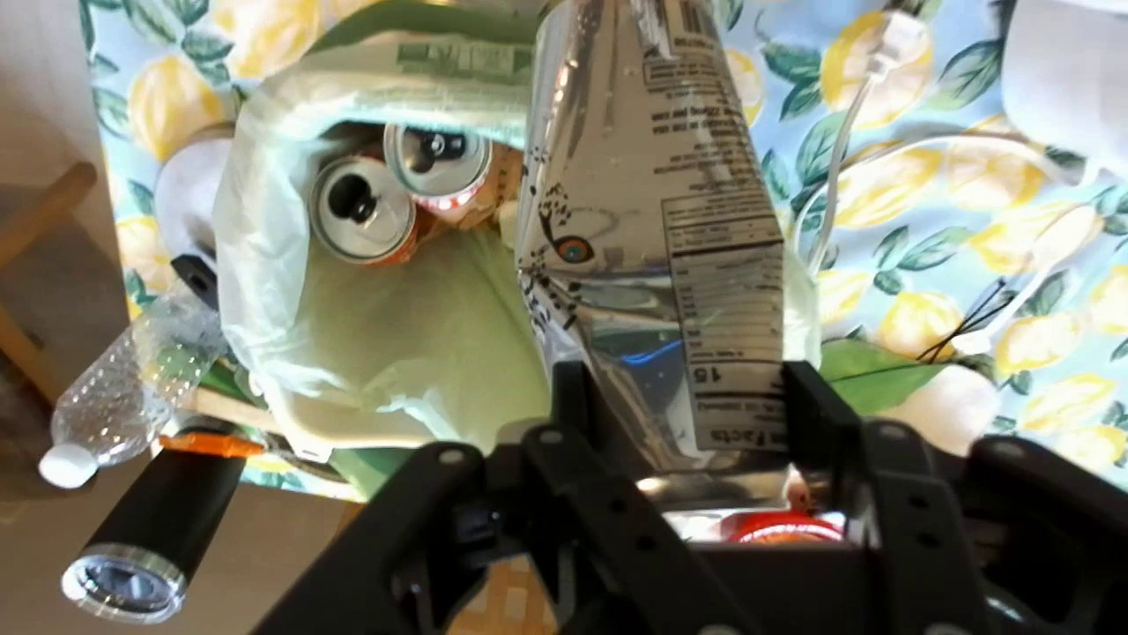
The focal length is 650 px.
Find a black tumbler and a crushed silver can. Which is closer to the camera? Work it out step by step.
Black tumbler: pixel (127, 578), depth ≈ 52.5 cm
Crushed silver can: pixel (648, 230), depth ≈ 16.0 cm
Depths: 16.0 < 52.5
Closer: crushed silver can
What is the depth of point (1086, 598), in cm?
10.1
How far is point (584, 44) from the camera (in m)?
0.177
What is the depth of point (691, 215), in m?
0.160
